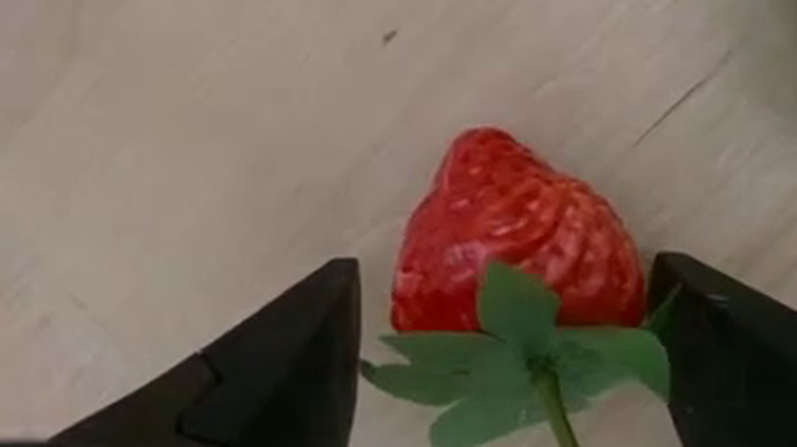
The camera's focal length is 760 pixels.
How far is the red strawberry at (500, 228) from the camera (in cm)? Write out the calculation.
Real size ≈ 2.6 cm
Edges: (407, 231), (622, 226)
Size in pixels = sqrt((622 - 407)^2 + (231 - 226)^2) = 215 px
Depth = focal length * real size / size in pixels = 760 * 2.6 / 215 = 9.2 cm
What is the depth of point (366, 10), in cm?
11.2
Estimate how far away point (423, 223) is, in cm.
9.2
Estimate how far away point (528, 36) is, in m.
0.109
